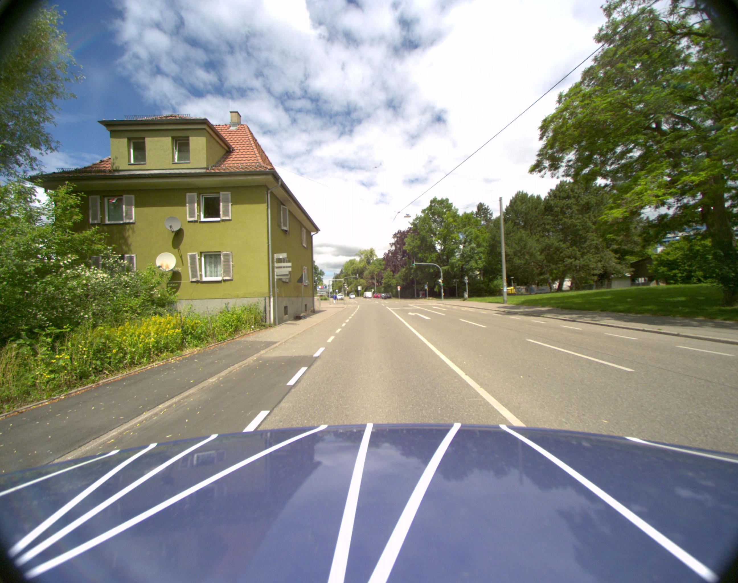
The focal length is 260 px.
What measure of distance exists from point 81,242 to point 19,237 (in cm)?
81

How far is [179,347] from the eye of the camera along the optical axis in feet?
22.6

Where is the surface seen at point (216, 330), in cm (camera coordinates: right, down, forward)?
(-513, 120, 862)

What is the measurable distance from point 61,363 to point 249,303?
7.54m

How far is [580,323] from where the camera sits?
11527mm

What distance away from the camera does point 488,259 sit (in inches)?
1619

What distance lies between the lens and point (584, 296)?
22.4 metres

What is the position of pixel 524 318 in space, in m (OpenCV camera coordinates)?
(8.57, 1.36, 14.42)

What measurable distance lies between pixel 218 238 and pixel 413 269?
4265 cm

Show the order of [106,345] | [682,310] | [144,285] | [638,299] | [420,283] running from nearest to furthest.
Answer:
[106,345]
[144,285]
[682,310]
[638,299]
[420,283]

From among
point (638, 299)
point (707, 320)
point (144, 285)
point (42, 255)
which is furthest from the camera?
point (638, 299)

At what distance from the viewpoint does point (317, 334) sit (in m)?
10.7

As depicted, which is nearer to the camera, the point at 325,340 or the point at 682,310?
the point at 325,340

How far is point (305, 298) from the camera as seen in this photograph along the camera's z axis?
60.0 feet

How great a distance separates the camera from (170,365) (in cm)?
605

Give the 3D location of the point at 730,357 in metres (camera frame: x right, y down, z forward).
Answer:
(8.30, 1.45, 5.97)

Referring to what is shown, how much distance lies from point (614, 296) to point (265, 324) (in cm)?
2482

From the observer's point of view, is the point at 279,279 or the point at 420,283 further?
the point at 420,283

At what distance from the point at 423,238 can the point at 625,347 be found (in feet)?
137

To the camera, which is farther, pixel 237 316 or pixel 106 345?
pixel 237 316

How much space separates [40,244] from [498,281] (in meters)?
60.3

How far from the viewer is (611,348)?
7056 millimetres

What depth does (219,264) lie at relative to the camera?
12054mm
